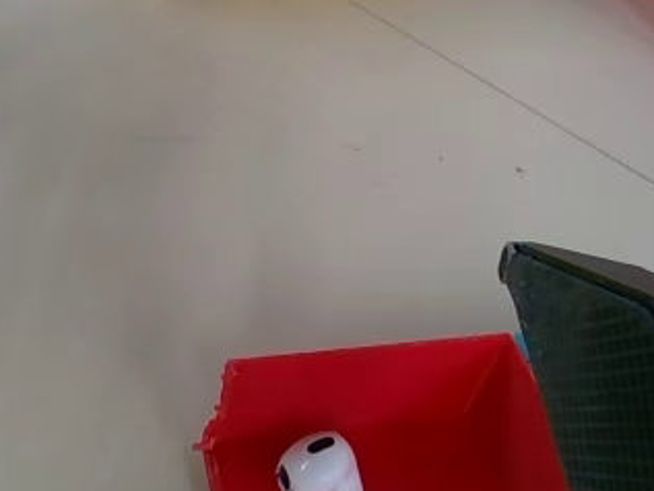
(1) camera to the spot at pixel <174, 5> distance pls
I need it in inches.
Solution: Depth: 15.3 in.
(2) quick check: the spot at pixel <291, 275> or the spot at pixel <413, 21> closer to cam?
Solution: the spot at pixel <291, 275>
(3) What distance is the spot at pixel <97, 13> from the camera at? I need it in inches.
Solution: 14.5 in or so.
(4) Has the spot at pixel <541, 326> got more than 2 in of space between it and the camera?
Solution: yes
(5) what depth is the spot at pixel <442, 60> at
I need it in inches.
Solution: Around 15.4 in.
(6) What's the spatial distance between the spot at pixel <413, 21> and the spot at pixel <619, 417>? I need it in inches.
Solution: approx 14.1 in
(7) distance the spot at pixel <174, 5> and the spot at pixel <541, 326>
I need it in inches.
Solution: About 13.0 in.
